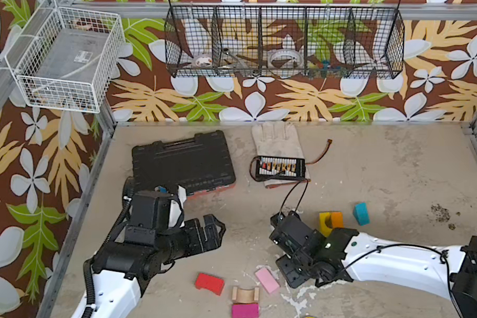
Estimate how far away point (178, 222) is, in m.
0.68
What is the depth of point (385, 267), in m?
0.56
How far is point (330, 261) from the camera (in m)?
0.62
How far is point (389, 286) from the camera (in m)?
0.90
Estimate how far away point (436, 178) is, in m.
1.10
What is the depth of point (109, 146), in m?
1.19
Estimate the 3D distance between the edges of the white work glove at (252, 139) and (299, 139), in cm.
14.3
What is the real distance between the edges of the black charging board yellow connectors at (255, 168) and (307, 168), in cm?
14.7
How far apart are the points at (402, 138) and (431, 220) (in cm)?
29.1
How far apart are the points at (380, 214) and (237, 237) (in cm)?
38.2
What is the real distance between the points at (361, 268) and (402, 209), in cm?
49.5
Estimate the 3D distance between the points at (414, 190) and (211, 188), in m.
0.56
